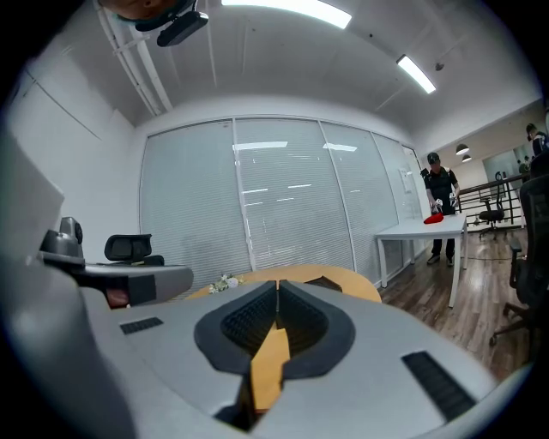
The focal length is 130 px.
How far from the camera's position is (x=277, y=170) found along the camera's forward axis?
1217 mm

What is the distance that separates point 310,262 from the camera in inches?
46.30

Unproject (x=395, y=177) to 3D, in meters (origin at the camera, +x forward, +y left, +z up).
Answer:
(1.640, -1.923, 0.682)

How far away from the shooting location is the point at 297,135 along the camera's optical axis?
1323mm

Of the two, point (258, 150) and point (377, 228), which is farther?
point (377, 228)

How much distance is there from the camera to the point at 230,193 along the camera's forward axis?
3.607ft

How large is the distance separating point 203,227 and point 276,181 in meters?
0.775

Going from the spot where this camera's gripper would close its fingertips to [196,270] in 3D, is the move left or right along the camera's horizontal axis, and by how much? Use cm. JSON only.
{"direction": "left", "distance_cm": 68.1}

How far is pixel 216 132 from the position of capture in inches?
44.53

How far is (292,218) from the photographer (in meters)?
1.190

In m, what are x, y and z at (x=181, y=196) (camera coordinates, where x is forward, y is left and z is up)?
(0.998, 0.854, 0.196)

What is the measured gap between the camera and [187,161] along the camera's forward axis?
1.040 metres

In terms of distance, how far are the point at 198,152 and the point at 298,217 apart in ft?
3.804

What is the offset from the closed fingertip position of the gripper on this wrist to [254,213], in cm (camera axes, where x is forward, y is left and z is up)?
(101.8, 19.4, 9.5)

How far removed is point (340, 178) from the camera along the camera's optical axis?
1.362 meters

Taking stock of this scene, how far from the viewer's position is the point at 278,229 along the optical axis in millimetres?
1151

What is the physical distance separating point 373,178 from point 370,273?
1247mm

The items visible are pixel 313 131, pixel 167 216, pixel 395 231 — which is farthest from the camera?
pixel 313 131

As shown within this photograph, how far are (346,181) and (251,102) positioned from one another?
1503 millimetres

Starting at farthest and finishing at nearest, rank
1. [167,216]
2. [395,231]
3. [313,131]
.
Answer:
1. [313,131]
2. [395,231]
3. [167,216]

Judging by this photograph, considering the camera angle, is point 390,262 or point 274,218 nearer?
point 274,218

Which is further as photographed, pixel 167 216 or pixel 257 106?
pixel 257 106

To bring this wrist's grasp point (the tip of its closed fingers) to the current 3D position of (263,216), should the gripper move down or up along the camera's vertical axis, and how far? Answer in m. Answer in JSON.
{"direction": "up", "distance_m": 0.072}

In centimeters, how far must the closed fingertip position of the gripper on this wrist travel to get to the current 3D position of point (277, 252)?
104.8

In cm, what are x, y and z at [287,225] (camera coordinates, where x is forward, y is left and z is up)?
(117.3, -9.5, -5.8)

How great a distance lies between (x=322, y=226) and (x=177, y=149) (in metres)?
1.666

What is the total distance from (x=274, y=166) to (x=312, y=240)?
2.627 ft
